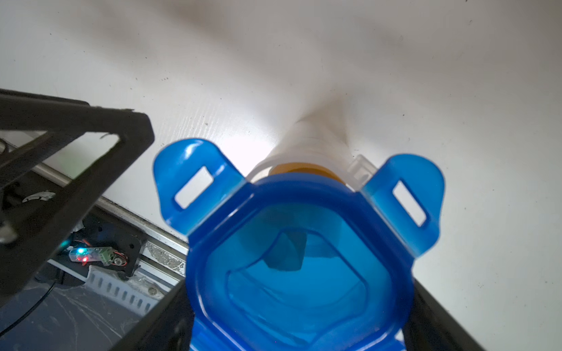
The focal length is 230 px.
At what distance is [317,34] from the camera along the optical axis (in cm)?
19.3

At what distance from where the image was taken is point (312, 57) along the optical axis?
0.654 ft

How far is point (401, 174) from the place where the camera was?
0.260 ft

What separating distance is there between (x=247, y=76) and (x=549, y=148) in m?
0.289

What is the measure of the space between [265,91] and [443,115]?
16.6 cm

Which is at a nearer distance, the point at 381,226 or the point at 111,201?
the point at 381,226

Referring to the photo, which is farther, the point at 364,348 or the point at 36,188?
the point at 36,188

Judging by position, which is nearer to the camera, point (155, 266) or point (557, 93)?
point (557, 93)

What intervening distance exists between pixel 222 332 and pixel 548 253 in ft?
1.096

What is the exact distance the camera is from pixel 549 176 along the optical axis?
205 mm

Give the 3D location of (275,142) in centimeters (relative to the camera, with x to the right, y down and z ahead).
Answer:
(-0.5, -3.1, 22.7)

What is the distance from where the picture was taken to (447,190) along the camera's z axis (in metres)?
0.221

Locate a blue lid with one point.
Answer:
[297,263]

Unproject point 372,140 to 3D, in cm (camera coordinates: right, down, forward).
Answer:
(8.8, -3.2, 21.5)

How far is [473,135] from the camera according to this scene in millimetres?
202

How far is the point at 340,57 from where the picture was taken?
0.196 metres

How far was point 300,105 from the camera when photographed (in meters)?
0.213

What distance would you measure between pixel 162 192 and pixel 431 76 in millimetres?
224
